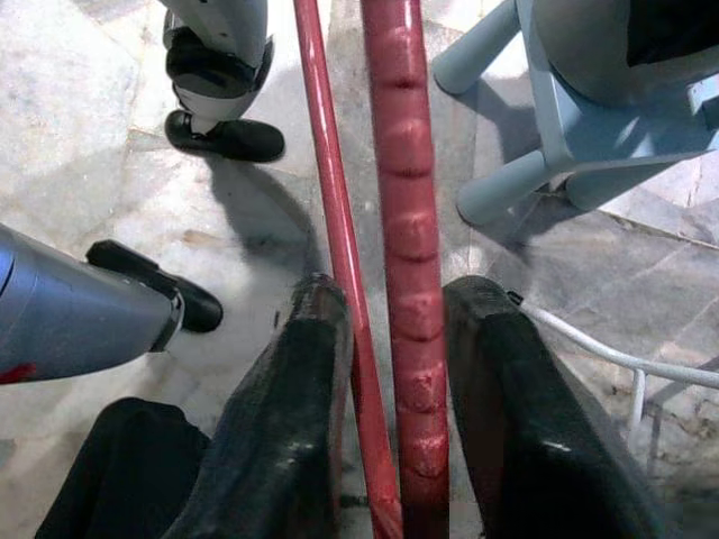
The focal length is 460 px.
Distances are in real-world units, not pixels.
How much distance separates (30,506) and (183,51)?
0.67 meters

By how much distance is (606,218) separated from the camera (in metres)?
0.91

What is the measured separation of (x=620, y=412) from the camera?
877 mm

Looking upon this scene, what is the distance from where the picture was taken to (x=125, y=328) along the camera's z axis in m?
0.33

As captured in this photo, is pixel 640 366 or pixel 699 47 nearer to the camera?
pixel 699 47

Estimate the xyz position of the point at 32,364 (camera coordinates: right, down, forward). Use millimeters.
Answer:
(-185, 56, 258)

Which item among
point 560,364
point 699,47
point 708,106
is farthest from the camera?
point 708,106

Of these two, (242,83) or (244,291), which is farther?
(244,291)

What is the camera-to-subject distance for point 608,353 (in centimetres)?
77.4

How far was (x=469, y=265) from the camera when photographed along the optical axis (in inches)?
32.66

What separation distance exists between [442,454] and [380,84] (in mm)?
65

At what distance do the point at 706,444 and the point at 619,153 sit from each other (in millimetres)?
692

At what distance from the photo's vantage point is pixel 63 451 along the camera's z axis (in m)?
0.66

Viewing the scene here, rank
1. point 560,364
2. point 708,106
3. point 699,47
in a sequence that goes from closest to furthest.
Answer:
point 560,364
point 699,47
point 708,106

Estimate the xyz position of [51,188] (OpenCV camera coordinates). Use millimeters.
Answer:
(-463, -116, 683)

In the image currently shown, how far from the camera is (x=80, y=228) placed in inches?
26.96

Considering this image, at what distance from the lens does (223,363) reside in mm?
708

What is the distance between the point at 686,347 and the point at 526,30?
2.390ft

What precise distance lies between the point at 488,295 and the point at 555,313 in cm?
85.6

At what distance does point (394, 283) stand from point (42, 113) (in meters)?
0.83

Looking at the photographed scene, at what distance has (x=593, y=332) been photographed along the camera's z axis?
88.0 centimetres

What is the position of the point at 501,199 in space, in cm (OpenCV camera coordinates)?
(23.2, -10.6, 73.5)
